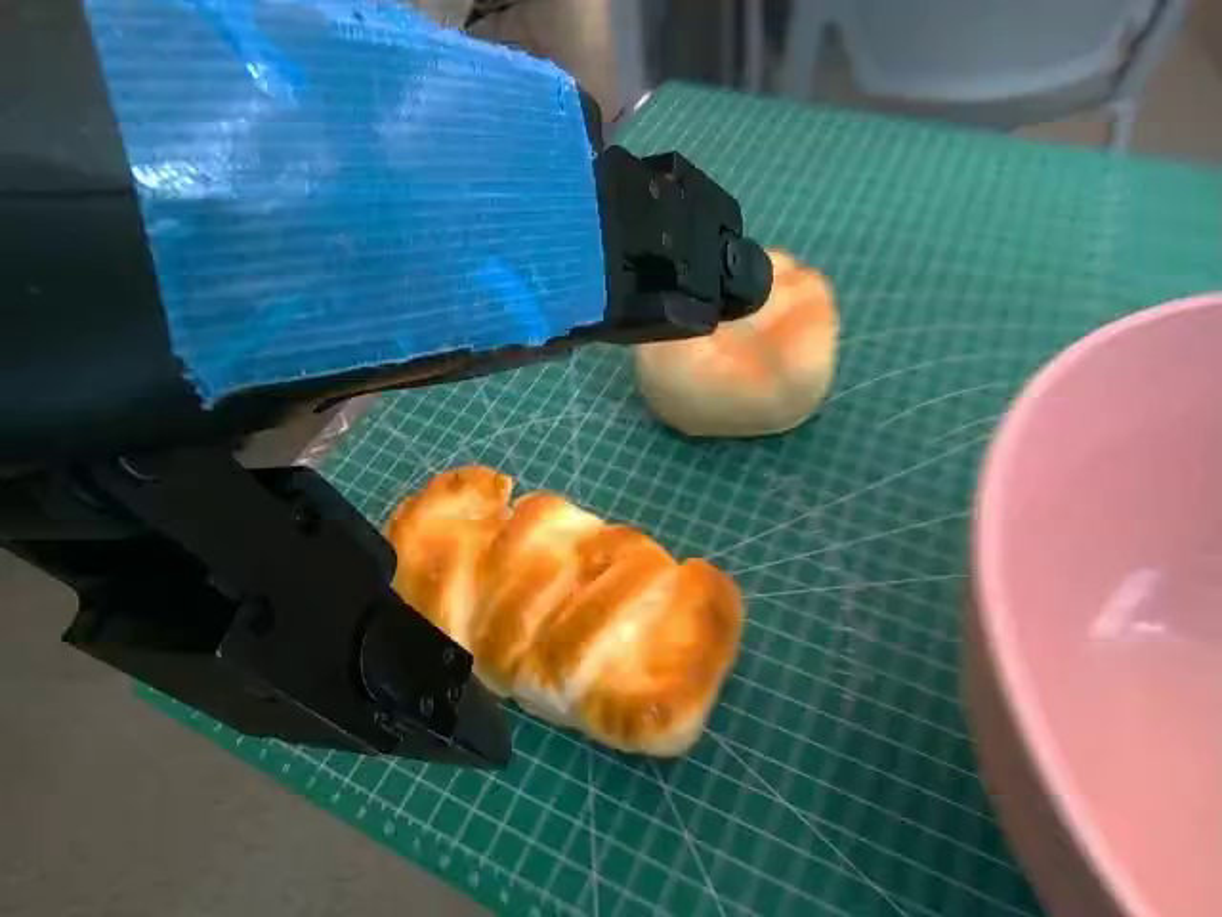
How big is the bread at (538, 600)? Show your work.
Actual span ≈ 10.5 cm
Edge pixels: (388, 533), (721, 683)
Span in the image = sqrt((721 - 388)^2 + (683 - 533)^2) = 365 px
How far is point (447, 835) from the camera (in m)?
0.21
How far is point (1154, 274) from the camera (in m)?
0.32
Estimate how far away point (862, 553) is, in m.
0.25
